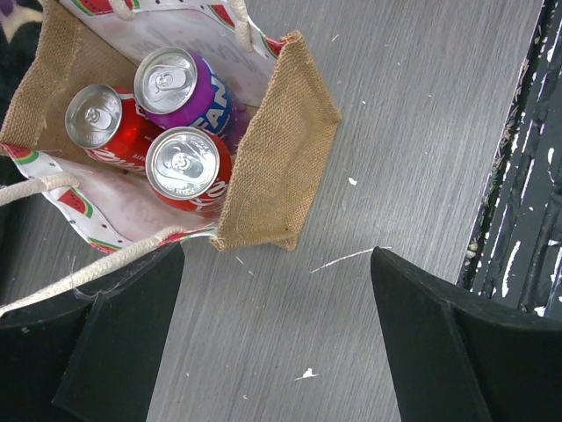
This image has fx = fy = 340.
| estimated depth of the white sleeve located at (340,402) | no white sleeve in this image |
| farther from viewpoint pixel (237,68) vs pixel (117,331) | pixel (237,68) |
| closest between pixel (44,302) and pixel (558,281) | pixel (44,302) |
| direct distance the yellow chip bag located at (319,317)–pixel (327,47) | not in the image |
